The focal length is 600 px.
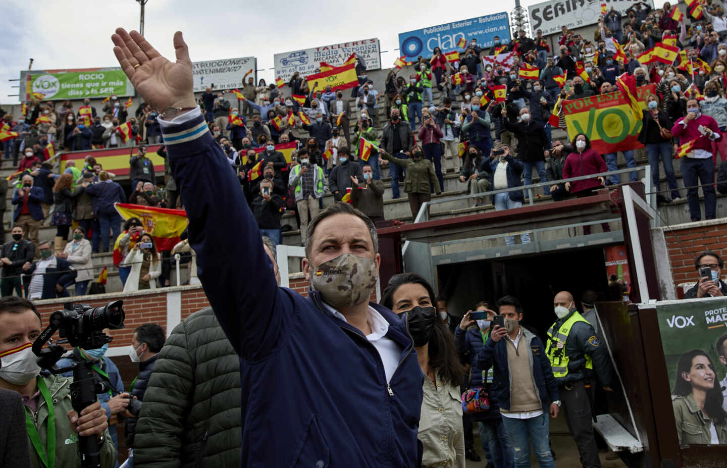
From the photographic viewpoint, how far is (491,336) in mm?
5352

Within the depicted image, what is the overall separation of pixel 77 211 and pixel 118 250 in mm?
2025

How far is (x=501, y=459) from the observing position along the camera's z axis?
607 centimetres

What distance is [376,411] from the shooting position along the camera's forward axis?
166cm

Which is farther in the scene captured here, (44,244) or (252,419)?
(44,244)

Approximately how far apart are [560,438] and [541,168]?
16.7 ft

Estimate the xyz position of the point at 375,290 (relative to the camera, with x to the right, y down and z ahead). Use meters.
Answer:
(0.18, 0.84, 8.92)

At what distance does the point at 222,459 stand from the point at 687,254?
811 cm

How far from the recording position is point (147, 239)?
421 inches

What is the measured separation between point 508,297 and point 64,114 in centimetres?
1744

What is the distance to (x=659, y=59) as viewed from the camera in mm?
14859

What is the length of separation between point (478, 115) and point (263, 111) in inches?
302

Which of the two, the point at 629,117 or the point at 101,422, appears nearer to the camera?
the point at 101,422

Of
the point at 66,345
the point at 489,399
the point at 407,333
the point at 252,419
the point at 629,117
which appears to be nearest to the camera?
the point at 252,419

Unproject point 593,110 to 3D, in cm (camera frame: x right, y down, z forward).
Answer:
(408, -218, 1062)

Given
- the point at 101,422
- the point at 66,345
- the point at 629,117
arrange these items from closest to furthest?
the point at 101,422, the point at 66,345, the point at 629,117

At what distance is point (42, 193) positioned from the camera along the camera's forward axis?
1284 cm

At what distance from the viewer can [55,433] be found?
8.98ft

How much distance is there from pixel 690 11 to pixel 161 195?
16579 millimetres

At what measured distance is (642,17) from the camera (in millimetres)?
18453

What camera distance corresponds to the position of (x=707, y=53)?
1503 centimetres

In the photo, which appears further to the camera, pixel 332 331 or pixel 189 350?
pixel 189 350

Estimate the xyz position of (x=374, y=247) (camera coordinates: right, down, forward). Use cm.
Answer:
(4, 5, 200)
